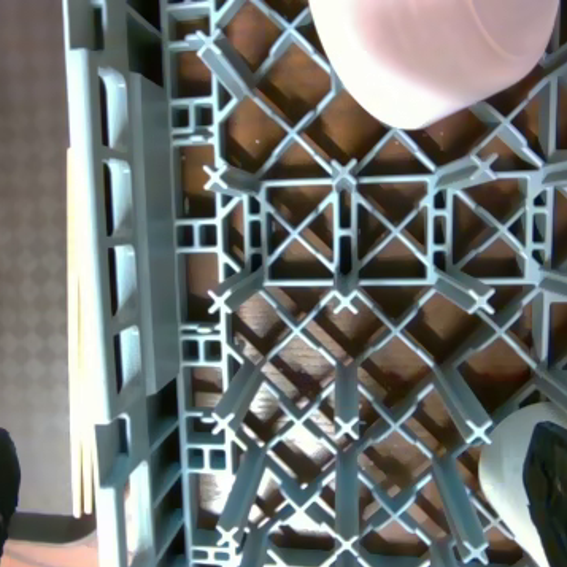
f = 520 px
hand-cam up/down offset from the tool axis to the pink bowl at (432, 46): 7 cm up
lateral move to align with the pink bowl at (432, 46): 6 cm to the right
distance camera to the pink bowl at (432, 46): 18 cm
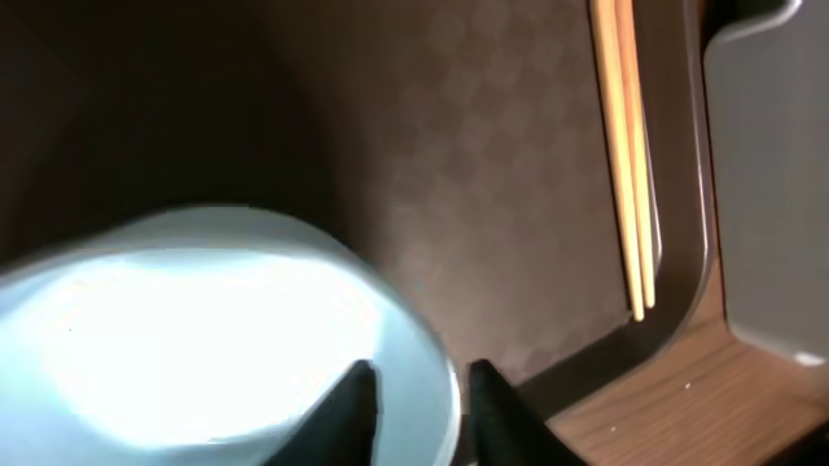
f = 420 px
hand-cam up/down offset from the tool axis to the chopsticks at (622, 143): 3 cm up
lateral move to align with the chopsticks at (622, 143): 8 cm to the right
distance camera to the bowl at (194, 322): 12 cm
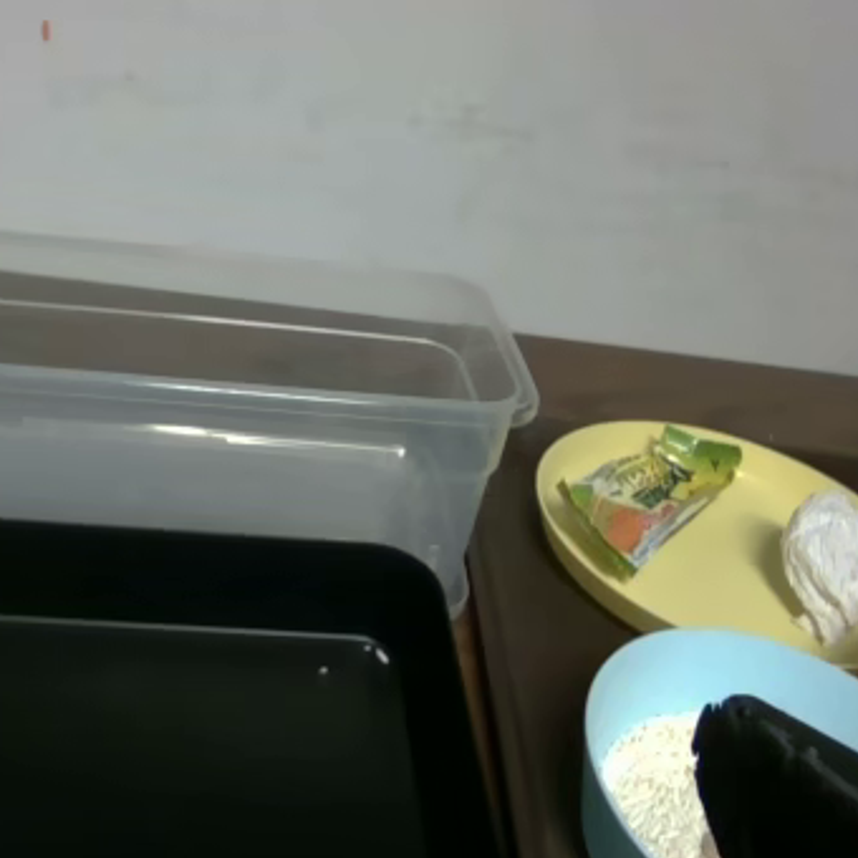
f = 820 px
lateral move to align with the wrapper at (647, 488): 16 cm to the right
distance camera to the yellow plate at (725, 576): 38 cm
